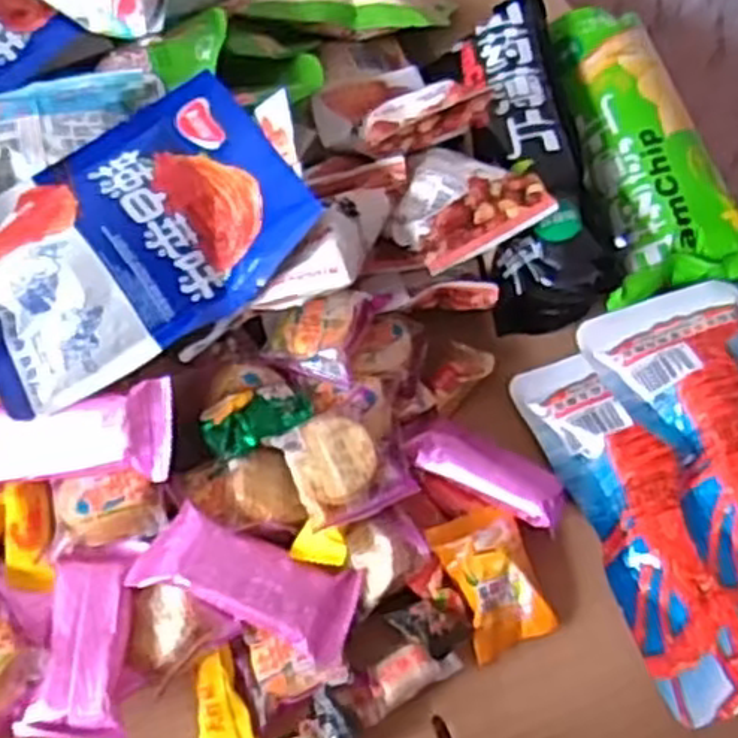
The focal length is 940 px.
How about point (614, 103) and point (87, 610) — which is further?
point (614, 103)

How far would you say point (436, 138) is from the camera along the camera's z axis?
0.500m

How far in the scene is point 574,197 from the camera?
49.9 cm

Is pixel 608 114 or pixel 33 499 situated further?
pixel 608 114

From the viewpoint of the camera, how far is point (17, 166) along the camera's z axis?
0.466m

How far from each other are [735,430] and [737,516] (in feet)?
0.138

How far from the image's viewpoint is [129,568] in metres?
0.423

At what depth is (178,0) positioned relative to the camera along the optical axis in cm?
56.2

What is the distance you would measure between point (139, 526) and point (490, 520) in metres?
0.165

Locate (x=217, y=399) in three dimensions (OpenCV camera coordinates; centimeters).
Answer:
(-7.4, 1.5, 46.5)

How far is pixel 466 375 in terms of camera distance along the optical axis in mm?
507

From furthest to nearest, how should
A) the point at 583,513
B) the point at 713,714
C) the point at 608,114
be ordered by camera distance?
the point at 608,114 → the point at 583,513 → the point at 713,714

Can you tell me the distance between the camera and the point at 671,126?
0.531 meters

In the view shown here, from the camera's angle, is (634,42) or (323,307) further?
(634,42)

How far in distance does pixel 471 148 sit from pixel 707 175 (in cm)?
13.4

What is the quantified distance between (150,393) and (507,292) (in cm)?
19.5

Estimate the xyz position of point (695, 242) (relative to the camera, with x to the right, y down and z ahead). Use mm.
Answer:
(179, -69, 506)

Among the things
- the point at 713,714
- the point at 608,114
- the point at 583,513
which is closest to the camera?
the point at 713,714

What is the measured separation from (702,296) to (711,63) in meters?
0.503

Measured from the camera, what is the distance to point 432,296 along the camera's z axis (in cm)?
51.2

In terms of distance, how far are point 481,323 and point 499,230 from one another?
7.8 cm

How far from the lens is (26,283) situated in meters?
0.442

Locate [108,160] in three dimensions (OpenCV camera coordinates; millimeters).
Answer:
(-129, -103, 473)
